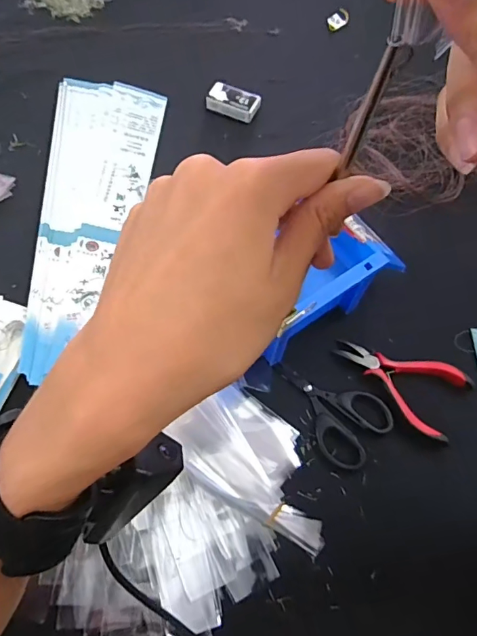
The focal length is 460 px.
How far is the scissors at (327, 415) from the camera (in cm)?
40.0
